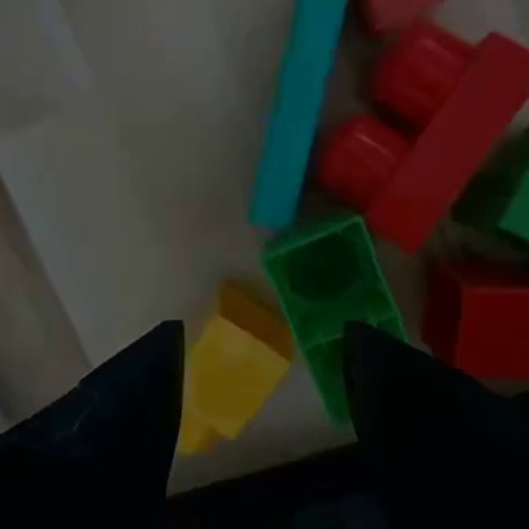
> Horizontally speaking, is the green block at x=328, y=288 right of the tool tip?
(A) No
(B) Yes
B
> L/R offset to the small yellow block at x=228, y=368 from the tips in millimetres?
8 millimeters left
> Project the fingertip-to-small yellow block at x=228, y=368 vector onto the approach axis: how long is it?
(A) 74 millimeters
(B) 47 millimeters
B
> How far should I advance the hand so its fingertips are level with the green block at x=328, y=288?
(A) 28 millimeters
(B) 62 millimeters
(C) 6 millimeters
(D) 13 millimeters
B
